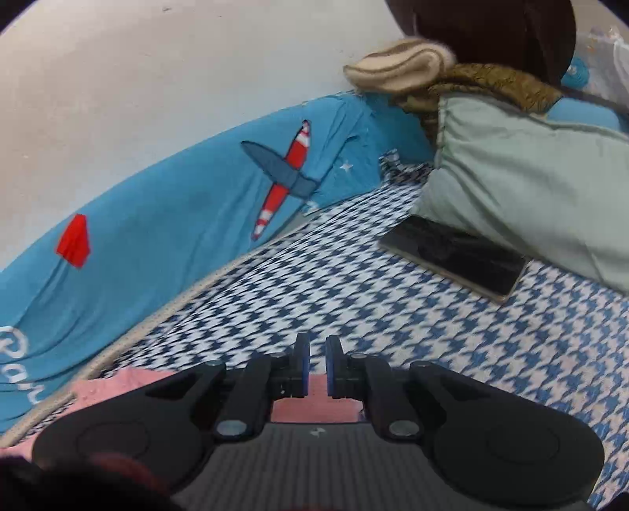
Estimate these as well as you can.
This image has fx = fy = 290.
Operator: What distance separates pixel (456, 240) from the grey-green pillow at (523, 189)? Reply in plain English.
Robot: It's about 9.8cm.
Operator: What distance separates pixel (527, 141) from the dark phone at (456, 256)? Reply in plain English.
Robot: It's about 16.8cm.
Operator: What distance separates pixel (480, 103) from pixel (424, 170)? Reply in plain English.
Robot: It's about 17.7cm.
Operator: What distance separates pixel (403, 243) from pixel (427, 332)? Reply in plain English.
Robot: It's about 11.8cm.
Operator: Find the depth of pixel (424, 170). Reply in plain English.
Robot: Pixel (424, 170) sits about 45.8cm away.
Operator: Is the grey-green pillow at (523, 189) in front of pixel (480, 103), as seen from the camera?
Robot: Yes.
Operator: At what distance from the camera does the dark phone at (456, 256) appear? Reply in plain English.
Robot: Its depth is about 27.5cm.
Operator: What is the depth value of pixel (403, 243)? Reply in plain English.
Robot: Estimated at 31.1cm.
